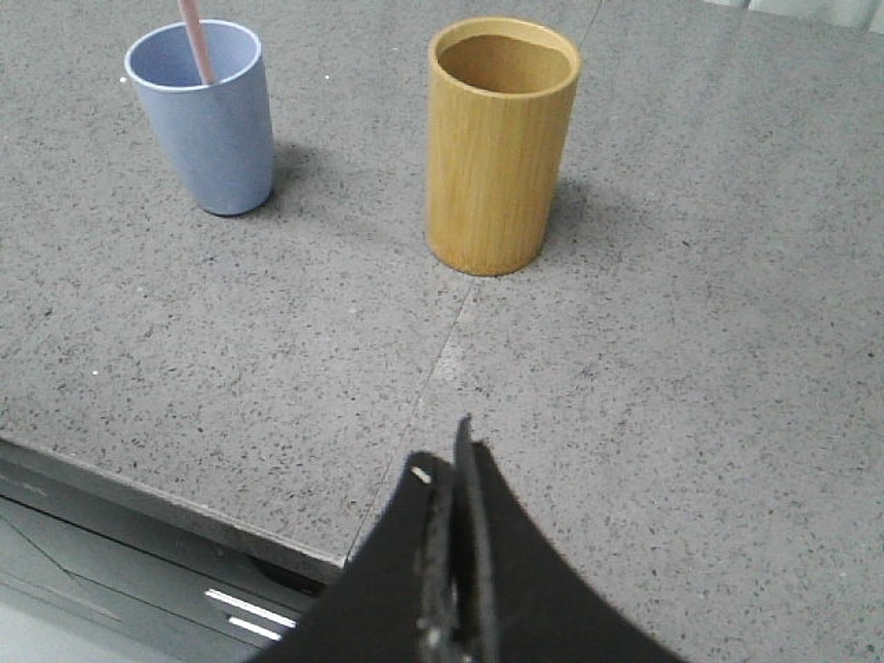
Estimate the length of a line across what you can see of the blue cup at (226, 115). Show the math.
Actual span ~ 6.9 cm
Edge pixels: (152, 125), (268, 111)
Apparent span = sqrt((268 - 152)**2 + (125 - 111)**2) = 117 px
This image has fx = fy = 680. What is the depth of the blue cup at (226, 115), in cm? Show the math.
Depth = focal length * actual span / apparent span = 680 * 6.9 / 117 = 40.1 cm
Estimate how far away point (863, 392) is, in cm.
38.6
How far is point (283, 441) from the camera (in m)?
0.358
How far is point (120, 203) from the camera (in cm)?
47.6
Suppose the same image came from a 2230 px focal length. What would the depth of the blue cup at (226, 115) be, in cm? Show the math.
Depth = focal length * actual span / apparent span = 2230 * 6.9 / 117 = 131.5 cm
